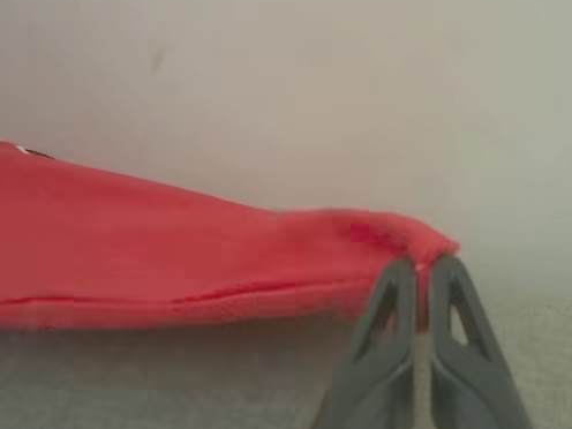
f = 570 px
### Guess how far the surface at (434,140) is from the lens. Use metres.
about 0.308 m

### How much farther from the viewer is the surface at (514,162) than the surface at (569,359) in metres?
about 0.147 m

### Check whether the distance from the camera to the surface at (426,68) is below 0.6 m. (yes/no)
yes

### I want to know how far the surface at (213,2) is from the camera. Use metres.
about 0.313 m

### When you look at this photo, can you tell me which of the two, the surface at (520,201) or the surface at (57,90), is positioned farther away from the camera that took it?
the surface at (57,90)

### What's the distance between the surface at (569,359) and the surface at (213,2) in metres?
about 0.249 m

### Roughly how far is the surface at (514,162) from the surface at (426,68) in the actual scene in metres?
about 0.071 m

